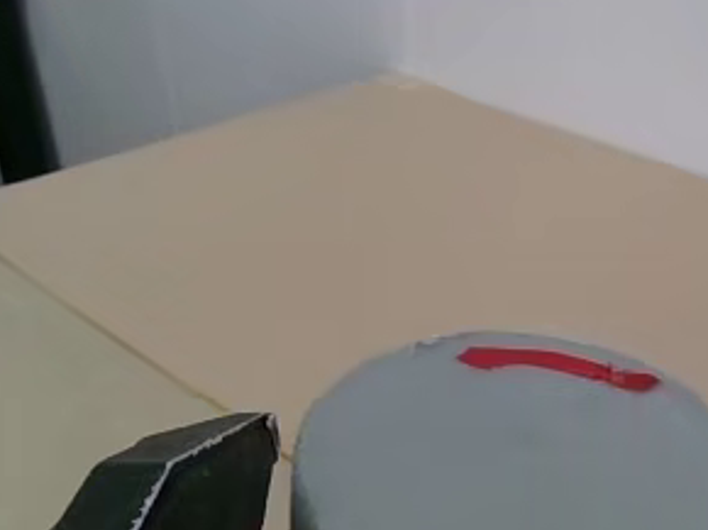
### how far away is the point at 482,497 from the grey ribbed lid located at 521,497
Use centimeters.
approx. 0.3 centimeters

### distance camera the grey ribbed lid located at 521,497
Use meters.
approx. 0.080 meters

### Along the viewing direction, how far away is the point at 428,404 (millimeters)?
approx. 94 millimeters

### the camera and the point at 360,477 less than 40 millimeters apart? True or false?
false

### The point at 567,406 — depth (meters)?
approx. 0.093 meters

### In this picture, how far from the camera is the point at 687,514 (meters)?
approx. 0.080 meters

